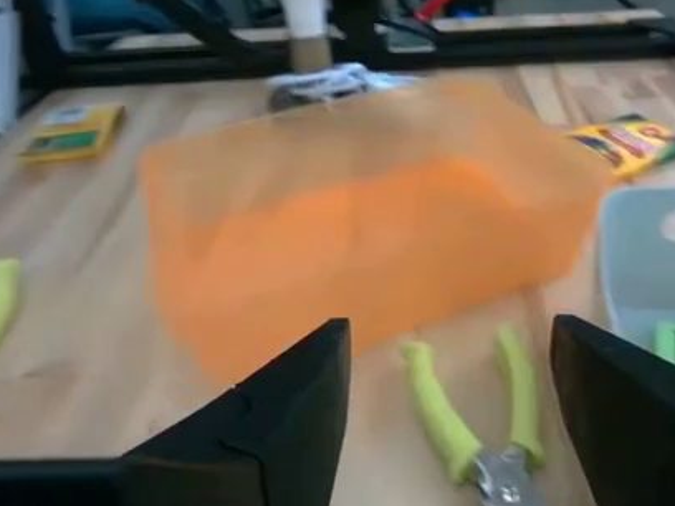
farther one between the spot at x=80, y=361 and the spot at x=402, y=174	The spot at x=402, y=174.
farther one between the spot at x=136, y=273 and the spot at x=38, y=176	The spot at x=38, y=176.
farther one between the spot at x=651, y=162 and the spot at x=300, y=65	The spot at x=300, y=65.
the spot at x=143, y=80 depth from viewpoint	664 millimetres.
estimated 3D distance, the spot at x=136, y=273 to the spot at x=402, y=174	210 millimetres.
